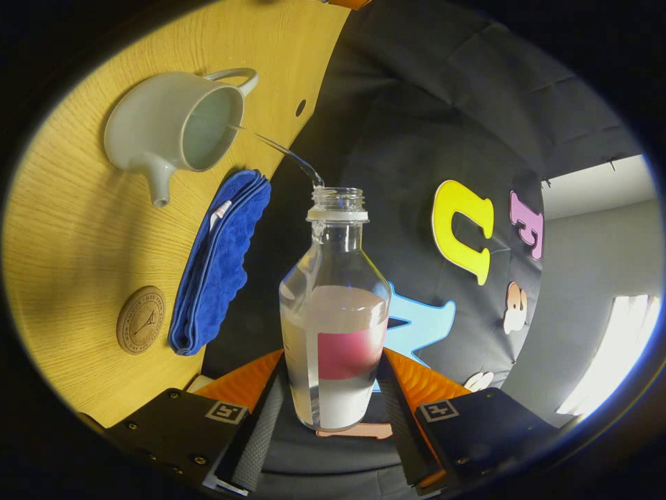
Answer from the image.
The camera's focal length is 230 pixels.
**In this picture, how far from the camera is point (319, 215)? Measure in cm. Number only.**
10

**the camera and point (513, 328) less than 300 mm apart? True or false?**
False.

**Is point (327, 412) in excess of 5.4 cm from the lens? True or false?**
True.

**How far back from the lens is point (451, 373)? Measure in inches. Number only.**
22

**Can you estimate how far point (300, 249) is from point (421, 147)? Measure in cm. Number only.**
48

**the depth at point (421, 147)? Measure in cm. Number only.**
56

